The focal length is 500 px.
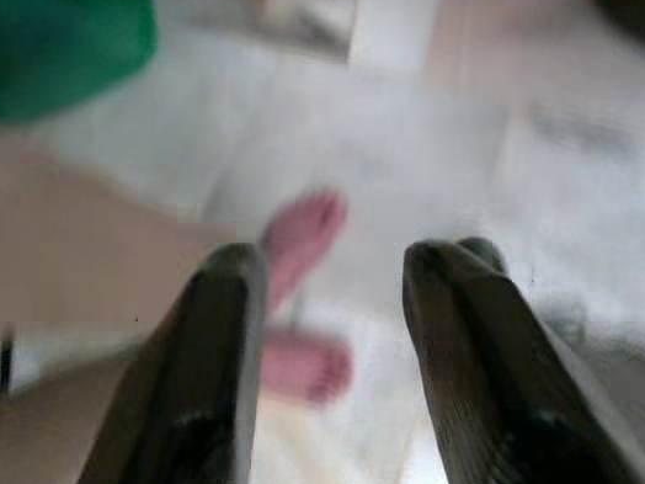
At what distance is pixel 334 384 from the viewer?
0.66m

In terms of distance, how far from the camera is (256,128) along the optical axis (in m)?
0.74

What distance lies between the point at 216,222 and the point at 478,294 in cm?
69.7

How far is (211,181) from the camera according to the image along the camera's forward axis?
2.510ft

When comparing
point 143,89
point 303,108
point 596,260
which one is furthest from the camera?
point 143,89

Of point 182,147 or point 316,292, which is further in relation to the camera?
point 182,147

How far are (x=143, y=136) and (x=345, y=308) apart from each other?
0.45 meters

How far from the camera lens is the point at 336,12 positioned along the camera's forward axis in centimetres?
71.4

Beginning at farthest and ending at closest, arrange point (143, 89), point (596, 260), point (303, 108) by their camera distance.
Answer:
point (143, 89)
point (303, 108)
point (596, 260)

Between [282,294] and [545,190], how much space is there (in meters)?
0.36

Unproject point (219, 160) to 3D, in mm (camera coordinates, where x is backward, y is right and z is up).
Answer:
(-764, -159, 126)

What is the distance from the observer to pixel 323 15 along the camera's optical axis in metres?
0.72

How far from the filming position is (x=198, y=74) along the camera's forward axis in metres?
0.80

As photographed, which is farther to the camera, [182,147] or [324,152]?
[182,147]

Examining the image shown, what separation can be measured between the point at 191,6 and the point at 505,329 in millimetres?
879

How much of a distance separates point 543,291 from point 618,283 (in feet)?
0.28

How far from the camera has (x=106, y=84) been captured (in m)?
0.82

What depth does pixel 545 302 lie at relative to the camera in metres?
0.64

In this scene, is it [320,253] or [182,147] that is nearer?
[320,253]

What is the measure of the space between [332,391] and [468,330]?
61.5cm

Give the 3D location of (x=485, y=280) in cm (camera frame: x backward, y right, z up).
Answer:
(-7.9, 2.5, -0.6)

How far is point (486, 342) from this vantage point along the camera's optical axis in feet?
0.21

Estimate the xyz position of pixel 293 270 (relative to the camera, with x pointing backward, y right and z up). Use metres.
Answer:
(-0.663, -0.039, -0.037)
